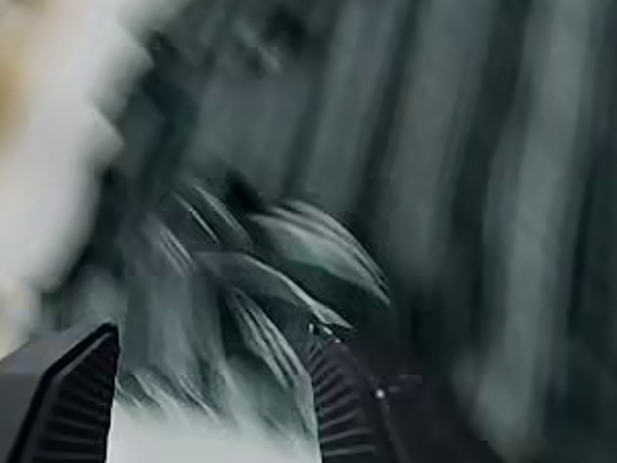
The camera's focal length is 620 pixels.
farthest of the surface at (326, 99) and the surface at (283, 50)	The surface at (283, 50)
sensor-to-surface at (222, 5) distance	34 cm
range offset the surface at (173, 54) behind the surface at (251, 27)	5 cm
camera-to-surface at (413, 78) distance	21 cm
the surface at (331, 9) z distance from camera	26 cm
